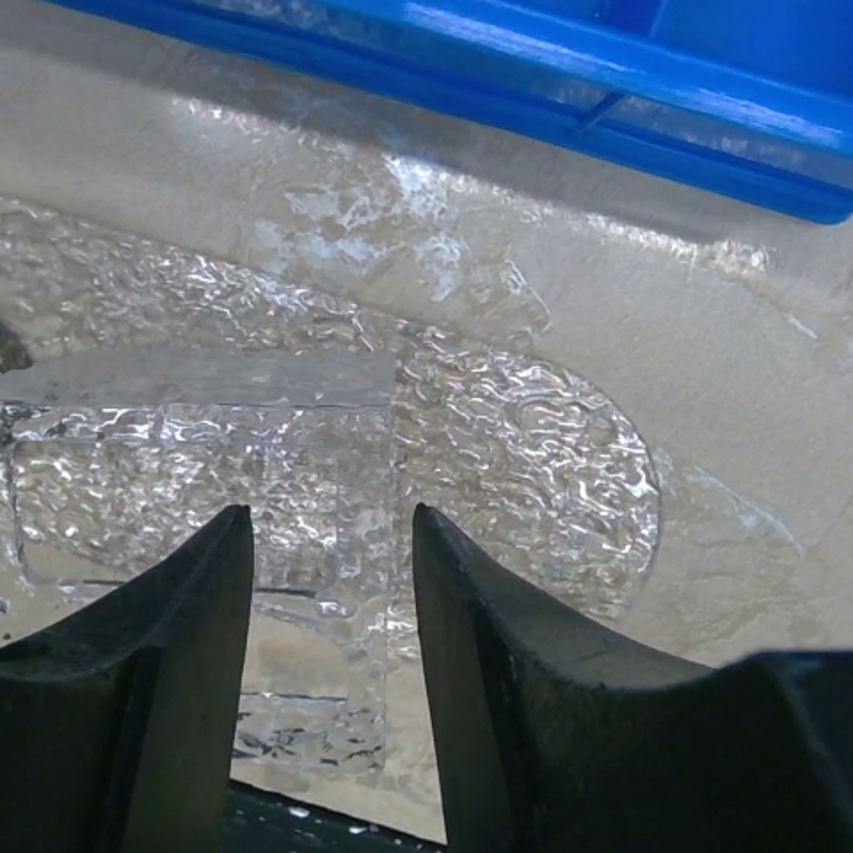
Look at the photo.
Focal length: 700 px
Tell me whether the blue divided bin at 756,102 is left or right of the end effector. right
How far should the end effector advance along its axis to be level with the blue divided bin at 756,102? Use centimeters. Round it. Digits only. 5
